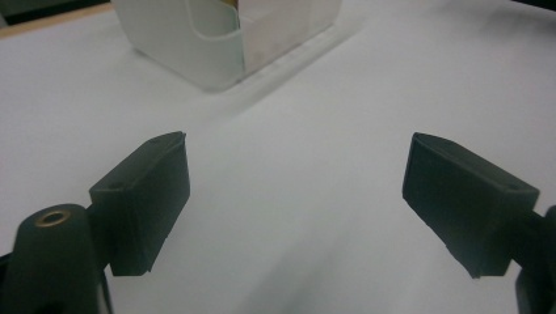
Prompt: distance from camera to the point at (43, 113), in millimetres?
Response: It's 211 millimetres away.

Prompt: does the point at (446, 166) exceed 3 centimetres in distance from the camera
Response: yes

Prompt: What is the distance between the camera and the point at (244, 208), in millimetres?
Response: 164 millimetres or so.

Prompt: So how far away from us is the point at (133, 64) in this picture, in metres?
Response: Depth: 0.264 metres.

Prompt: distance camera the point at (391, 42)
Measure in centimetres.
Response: 32.8 centimetres or so.

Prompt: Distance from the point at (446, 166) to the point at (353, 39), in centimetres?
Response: Just about 28.5 centimetres.

